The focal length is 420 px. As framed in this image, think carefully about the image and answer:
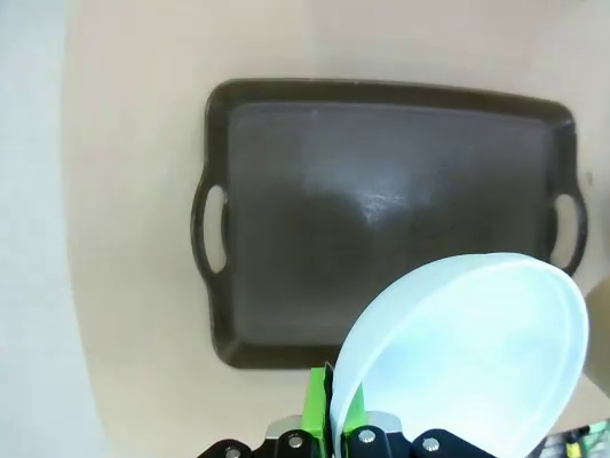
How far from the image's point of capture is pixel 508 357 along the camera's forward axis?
0.149 m

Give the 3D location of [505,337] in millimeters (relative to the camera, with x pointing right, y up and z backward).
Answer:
(78, -42, -146)

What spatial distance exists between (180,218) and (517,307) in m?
0.343

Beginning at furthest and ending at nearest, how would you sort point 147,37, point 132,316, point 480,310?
point 132,316, point 147,37, point 480,310

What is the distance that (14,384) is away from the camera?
18.45 inches

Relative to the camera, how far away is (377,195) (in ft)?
1.340

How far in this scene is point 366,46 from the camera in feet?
1.286

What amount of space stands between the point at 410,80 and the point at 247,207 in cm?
20.9

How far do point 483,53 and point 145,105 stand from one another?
361 millimetres

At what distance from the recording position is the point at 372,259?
1.368 ft

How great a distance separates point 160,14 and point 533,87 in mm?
415

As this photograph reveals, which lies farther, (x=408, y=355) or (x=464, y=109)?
(x=464, y=109)

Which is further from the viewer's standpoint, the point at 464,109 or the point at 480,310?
the point at 464,109

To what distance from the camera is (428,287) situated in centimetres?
11.1

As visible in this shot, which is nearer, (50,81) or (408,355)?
(408,355)

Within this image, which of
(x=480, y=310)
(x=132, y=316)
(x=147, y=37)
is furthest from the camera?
(x=132, y=316)

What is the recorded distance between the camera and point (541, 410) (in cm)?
14.5

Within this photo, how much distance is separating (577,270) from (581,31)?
301mm

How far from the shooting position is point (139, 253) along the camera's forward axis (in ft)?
1.357

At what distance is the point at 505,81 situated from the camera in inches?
15.72

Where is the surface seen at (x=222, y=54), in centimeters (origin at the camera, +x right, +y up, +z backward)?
(-8.4, 17.6, -39.0)

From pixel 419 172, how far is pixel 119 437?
477 millimetres

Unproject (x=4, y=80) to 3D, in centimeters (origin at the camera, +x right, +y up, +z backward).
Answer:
(-36.4, 18.2, -38.6)
